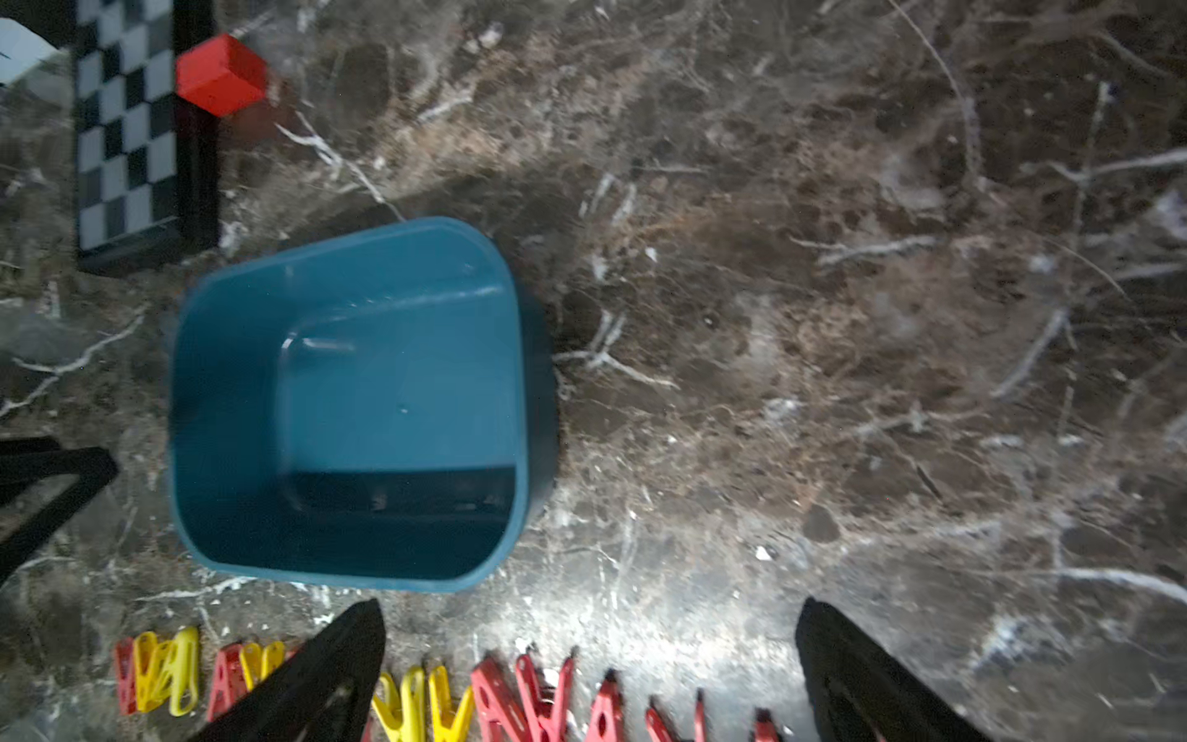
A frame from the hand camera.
(1) If this photo were printed on thin paper and held up to a light, would the red clothespin at pixel <546, 715> look to the right or left of the red block at pixel <220, 68> when seen from the back?
Solution: left
(2) Sliding the yellow clothespin at pixel <402, 715> straight sideways in the image until it meets the red block at pixel <220, 68>, which direction would it travel: right or left?
Solution: left
(3) Does a rightward nudge carry the black-and-grey checkered board at pixel <125, 29> toward the centre or away from the centre of the image?
Solution: toward the centre
